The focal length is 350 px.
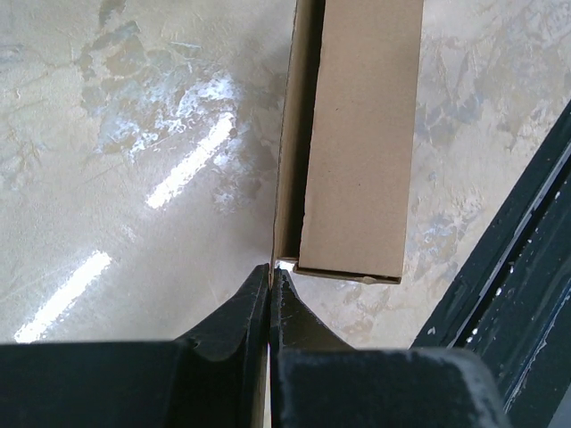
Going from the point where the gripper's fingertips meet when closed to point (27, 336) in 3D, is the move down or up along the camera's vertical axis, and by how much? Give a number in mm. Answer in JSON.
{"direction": "down", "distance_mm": 47}

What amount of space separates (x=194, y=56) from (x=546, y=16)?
13.38 inches

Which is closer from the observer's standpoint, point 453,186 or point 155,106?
point 155,106

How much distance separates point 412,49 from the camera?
0.175 metres

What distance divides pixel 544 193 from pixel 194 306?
327 mm

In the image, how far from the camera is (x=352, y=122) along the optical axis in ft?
0.559

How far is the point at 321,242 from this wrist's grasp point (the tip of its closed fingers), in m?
0.031

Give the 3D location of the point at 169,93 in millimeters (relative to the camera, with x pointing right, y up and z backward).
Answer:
(-83, 84, -235)

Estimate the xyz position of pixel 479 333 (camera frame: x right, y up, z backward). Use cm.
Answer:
(16.0, -10.0, -29.3)

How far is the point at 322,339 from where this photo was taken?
0.077 meters

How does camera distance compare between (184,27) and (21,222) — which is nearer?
(21,222)

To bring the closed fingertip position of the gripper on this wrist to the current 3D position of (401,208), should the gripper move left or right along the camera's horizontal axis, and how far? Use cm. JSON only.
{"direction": "right", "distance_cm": 6.2}

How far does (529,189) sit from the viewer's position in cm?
32.0

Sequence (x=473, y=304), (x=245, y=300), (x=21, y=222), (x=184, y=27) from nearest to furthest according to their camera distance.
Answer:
(x=245, y=300), (x=21, y=222), (x=184, y=27), (x=473, y=304)

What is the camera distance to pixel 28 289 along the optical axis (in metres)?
0.207

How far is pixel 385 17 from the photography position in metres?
0.175

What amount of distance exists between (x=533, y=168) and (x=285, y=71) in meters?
0.247

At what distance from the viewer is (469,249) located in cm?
29.8

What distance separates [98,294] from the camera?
218 mm

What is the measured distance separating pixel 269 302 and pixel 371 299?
0.180 m

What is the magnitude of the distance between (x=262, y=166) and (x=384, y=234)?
0.114 m

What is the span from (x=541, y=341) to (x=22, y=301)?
1.312ft

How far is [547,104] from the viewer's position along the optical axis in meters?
0.330

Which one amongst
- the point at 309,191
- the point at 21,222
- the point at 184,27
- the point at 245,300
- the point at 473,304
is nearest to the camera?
the point at 245,300

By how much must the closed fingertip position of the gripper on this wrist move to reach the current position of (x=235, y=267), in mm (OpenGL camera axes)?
(-30, -11, -94)

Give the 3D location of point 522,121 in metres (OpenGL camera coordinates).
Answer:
(0.216, 0.089, -0.321)

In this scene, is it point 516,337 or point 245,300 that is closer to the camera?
point 245,300
